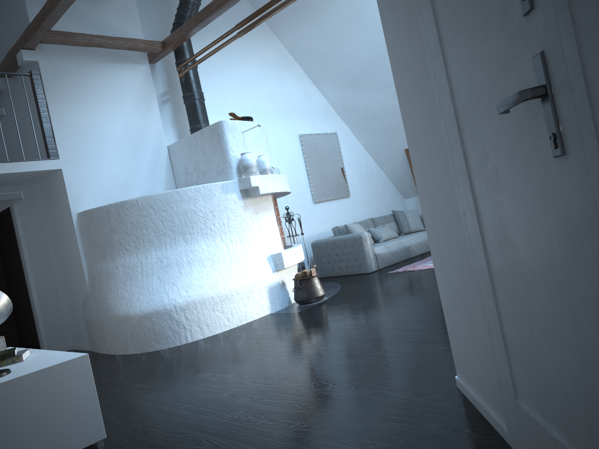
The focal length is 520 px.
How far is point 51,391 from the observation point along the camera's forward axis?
269 cm

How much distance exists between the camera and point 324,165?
9.20 m

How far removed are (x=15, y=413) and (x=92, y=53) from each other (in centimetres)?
498

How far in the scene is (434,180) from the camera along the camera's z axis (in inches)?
87.4

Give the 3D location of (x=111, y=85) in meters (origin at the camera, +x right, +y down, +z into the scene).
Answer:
(-2.33, -1.73, 6.47)

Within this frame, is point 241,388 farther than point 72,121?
No

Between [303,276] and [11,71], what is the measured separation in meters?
4.34

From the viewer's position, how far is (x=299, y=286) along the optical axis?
6098 millimetres

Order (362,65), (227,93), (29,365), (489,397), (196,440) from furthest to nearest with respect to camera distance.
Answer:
(362,65), (227,93), (29,365), (196,440), (489,397)

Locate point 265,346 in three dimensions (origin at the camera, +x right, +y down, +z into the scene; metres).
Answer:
(-0.28, 1.02, 4.39)

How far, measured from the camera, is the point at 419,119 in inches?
88.5

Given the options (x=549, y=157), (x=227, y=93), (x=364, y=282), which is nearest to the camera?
(x=549, y=157)

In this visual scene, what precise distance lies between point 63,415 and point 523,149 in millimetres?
2563

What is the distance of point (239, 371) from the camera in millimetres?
3762

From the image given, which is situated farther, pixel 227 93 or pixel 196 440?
pixel 227 93

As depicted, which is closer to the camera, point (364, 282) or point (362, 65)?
point (364, 282)

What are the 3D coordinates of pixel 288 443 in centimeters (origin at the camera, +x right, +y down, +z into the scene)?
(-5, 98, 234)

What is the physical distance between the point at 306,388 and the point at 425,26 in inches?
82.5

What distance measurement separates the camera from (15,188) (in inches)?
251

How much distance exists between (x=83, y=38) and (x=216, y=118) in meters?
2.22

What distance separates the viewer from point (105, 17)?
6544 millimetres

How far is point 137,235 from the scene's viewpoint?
223 inches

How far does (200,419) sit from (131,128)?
4.59 m
